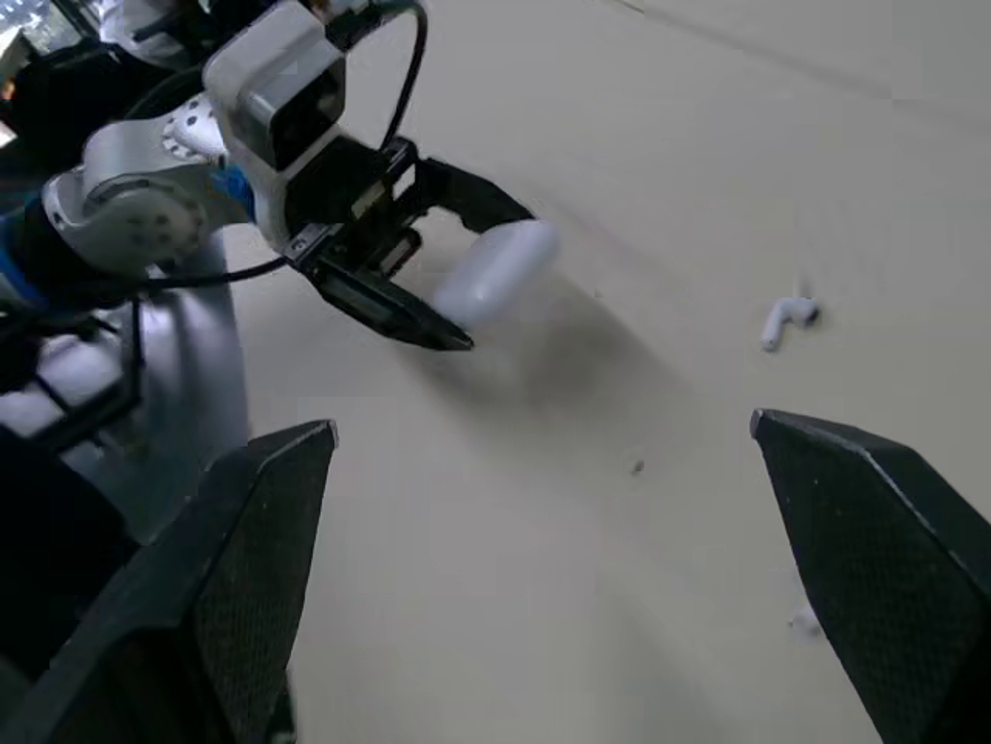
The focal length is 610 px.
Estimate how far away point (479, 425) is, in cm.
29.4
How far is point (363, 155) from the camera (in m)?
0.27
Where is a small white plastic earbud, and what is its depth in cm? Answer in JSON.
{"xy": [507, 256], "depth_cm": 24.8}
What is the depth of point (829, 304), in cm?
26.2
